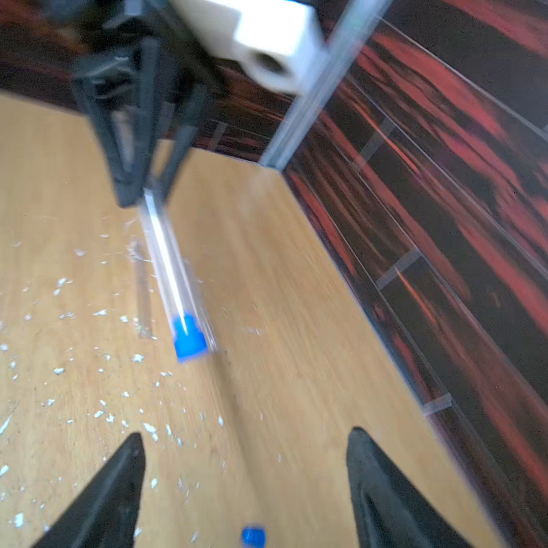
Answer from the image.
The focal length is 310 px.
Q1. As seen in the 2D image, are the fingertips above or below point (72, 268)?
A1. below

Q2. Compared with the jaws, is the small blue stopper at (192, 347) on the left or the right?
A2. left

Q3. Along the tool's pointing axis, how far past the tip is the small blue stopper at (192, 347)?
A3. around 2.3 in

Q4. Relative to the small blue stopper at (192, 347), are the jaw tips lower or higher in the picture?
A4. lower

